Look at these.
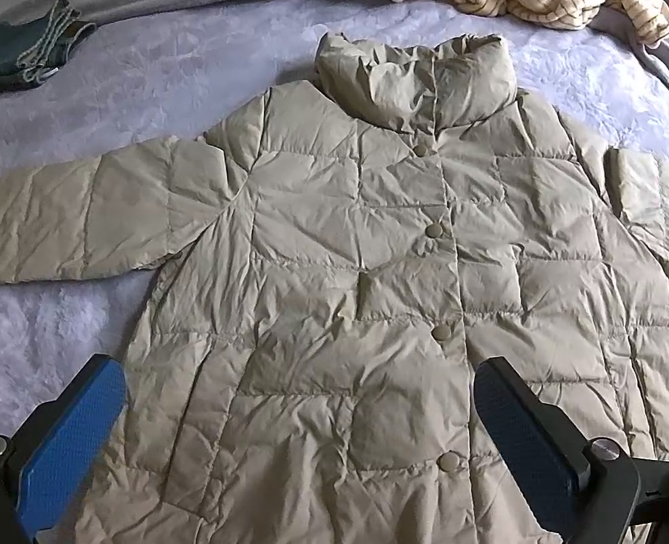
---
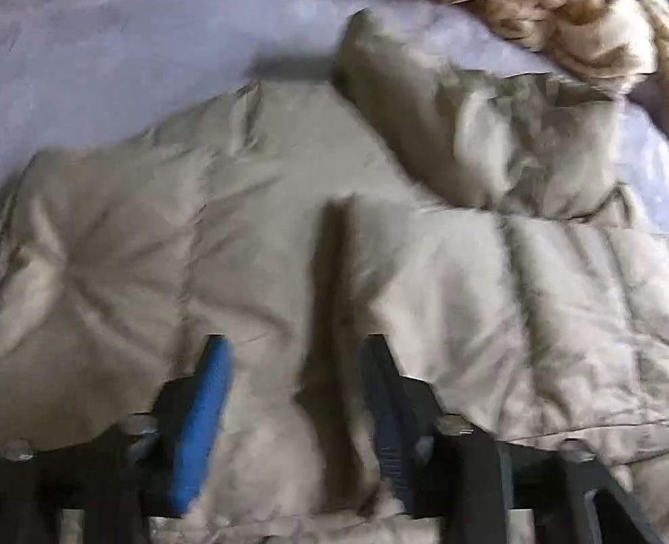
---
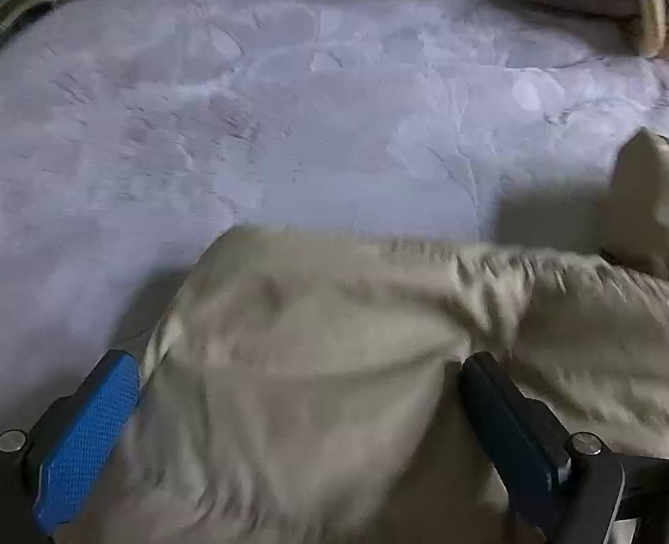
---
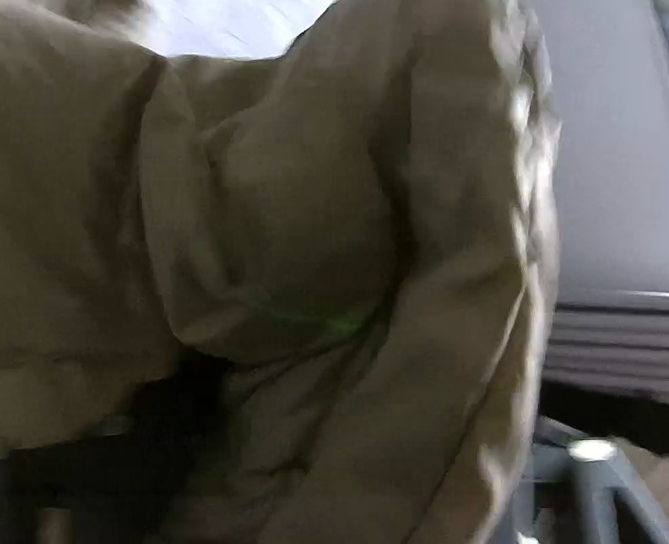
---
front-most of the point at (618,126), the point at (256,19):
the point at (256,19)
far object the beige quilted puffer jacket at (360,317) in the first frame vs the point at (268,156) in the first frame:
the point at (268,156) in the first frame
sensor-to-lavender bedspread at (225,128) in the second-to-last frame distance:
191mm
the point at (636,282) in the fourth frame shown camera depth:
774mm
